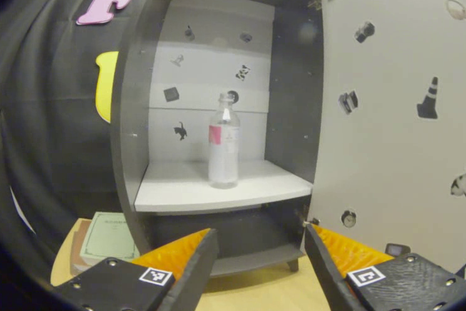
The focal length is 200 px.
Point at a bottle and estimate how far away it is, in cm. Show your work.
Pixel: (225, 122)
Opposite edges: (208, 140), (239, 141)
Apparent size = sqrt((239 - 208)^2 + (141 - 140)^2) = 31 px
Real size ≈ 6.2 cm
Distance = focal length * real size / apparent size = 200 * 6.2 / 31 = 40.0 cm
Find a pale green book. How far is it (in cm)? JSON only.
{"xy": [119, 242], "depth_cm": 36.7}
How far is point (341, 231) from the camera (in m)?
0.33
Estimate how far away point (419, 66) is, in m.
0.21
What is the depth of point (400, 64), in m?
0.24
